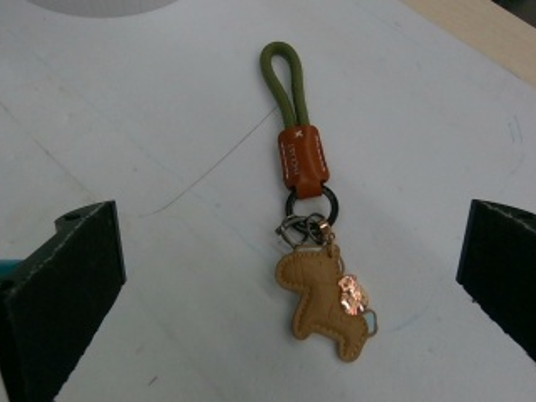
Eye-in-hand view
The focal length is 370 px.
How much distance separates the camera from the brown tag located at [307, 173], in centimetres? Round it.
about 19 cm

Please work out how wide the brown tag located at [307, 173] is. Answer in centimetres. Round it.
about 2 cm

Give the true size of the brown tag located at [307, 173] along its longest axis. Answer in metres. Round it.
about 0.04 m

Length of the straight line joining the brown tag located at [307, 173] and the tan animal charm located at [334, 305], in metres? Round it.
about 0.07 m

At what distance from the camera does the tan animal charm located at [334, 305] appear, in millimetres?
about 171 mm

